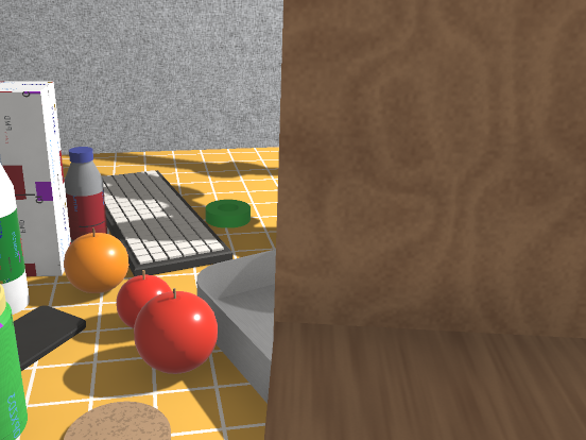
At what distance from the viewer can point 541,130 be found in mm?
228

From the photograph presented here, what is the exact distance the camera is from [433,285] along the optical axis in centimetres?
25.3

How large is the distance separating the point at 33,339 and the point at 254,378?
23.2 cm

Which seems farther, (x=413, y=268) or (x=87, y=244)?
(x=87, y=244)

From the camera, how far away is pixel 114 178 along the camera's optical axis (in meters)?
1.052

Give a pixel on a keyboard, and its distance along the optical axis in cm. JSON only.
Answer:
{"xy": [158, 225], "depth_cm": 87.0}

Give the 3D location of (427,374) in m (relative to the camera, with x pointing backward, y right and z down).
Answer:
(-0.233, 0.049, 0.057)

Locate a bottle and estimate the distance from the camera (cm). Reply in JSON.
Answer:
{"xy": [84, 195], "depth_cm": 79.1}

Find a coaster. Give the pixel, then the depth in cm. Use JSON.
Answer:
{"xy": [118, 437], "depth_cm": 50.7}

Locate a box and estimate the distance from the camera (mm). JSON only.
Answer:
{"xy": [18, 153], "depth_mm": 694}

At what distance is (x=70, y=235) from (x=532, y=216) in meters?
0.699

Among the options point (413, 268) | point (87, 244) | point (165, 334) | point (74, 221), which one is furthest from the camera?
point (74, 221)

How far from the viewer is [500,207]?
23.9 cm

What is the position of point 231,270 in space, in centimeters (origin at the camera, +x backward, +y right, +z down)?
(-71.7, -7.0, 5.8)

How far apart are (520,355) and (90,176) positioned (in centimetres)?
65.5

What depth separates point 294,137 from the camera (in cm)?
23.0

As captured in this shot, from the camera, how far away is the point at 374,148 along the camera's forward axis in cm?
23.1

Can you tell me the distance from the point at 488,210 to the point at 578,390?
7.1cm

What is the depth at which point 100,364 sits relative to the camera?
1.976 feet

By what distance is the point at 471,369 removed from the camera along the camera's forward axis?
0.779ft
